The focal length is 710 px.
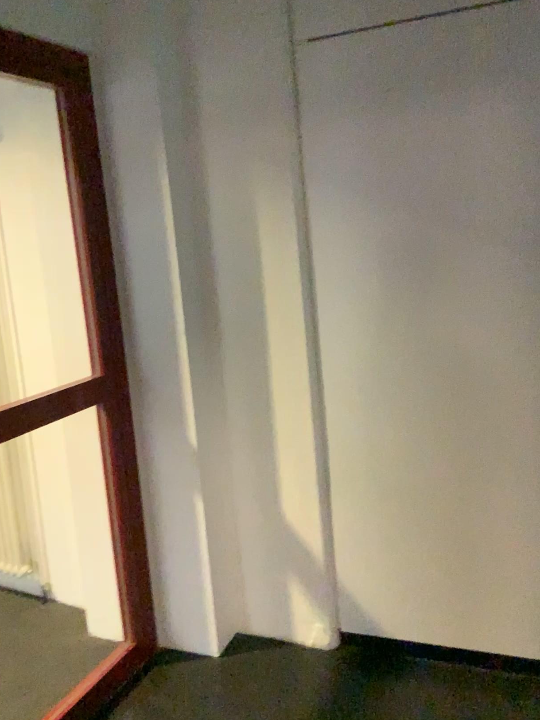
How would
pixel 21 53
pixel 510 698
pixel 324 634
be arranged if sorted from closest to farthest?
pixel 21 53, pixel 510 698, pixel 324 634

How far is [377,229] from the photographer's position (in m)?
2.30

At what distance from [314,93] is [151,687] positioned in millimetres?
2097

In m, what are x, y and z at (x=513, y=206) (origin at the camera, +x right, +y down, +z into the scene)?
(0.74, -0.47, 2.12)

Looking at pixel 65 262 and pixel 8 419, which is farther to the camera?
pixel 65 262

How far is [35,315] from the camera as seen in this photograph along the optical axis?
2887 millimetres

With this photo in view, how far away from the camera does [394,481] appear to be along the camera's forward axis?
245 centimetres

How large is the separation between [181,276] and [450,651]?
5.30ft

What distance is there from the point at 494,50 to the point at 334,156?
58cm

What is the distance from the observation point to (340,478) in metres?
2.53

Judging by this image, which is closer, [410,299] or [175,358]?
[410,299]

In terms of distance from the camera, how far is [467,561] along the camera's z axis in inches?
94.4

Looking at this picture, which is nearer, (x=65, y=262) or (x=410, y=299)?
(x=410, y=299)

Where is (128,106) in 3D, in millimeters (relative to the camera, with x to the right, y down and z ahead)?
(-477, -854, 2345)

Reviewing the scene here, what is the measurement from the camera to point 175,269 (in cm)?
250

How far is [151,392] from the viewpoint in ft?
8.41

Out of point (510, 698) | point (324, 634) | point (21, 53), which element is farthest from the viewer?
point (324, 634)

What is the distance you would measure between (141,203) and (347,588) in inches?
61.4

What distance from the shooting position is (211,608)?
2672 millimetres

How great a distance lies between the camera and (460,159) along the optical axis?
7.08 ft

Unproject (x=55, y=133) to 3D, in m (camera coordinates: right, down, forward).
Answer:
(-0.76, -0.80, 2.47)

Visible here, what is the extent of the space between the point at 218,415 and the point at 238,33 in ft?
4.38

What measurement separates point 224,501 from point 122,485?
38cm
